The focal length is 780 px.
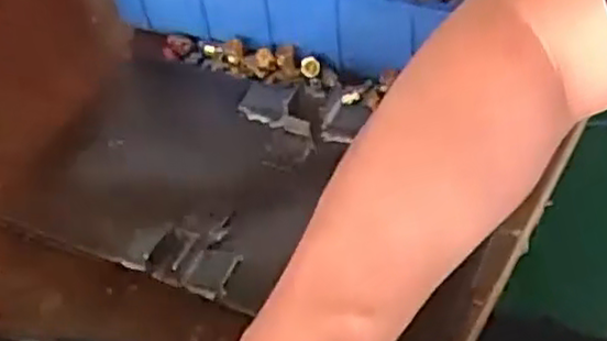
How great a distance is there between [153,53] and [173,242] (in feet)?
0.717

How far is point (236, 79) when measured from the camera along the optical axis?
0.570 m

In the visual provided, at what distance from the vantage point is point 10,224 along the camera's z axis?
19.71 inches

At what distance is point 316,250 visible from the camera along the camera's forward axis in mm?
366

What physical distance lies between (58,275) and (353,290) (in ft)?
0.676

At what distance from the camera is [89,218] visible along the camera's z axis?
493 mm

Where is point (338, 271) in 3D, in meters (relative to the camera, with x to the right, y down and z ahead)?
(0.016, 0.046, 0.356)

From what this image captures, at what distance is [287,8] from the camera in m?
0.562

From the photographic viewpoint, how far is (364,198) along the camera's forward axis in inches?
14.51

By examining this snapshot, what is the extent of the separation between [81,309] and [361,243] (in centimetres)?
19.0

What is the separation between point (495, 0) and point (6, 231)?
0.326 meters

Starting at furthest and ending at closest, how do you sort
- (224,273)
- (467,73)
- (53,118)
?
(53,118)
(224,273)
(467,73)

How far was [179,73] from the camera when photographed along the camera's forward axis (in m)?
0.585

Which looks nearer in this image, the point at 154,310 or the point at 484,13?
the point at 484,13

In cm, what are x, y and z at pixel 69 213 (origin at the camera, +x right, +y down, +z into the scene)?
(-14.4, 2.7, 49.2)

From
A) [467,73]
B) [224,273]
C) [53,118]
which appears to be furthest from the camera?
[53,118]

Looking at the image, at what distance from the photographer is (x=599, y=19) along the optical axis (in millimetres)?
362

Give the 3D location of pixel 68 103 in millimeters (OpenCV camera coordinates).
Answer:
(-161, -46, 553)

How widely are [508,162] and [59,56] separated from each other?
37.7cm

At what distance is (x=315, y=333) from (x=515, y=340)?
30.2cm

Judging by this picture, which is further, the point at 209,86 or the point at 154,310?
the point at 209,86

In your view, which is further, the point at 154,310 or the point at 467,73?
the point at 154,310

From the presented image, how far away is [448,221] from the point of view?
0.383 m
